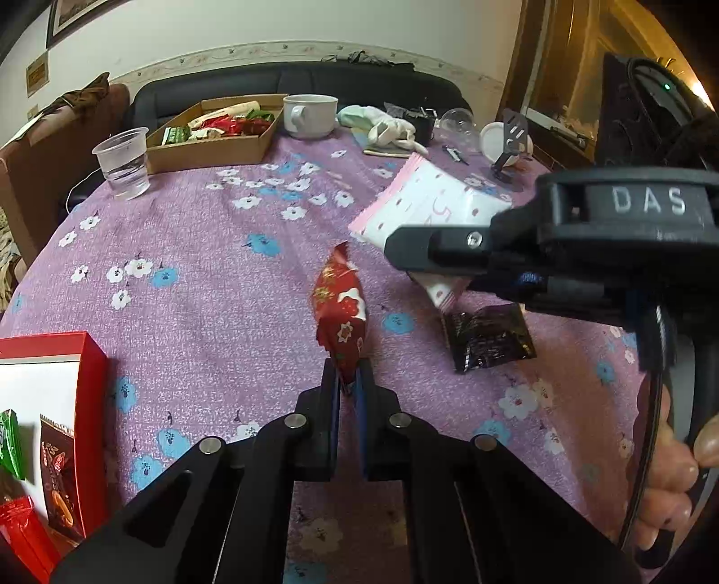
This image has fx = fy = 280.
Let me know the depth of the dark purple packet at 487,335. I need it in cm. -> Maybe 15.7 cm.
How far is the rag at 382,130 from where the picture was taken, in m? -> Looks like 0.349 m.
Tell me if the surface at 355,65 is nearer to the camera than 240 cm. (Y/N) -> Y
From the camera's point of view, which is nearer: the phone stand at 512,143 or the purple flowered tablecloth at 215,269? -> The purple flowered tablecloth sits closer.
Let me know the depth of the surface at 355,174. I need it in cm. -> Roughly 29.2 cm from the viewpoint.
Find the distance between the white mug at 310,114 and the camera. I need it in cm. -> The camera is 33.6 cm from the white mug at 310,114.
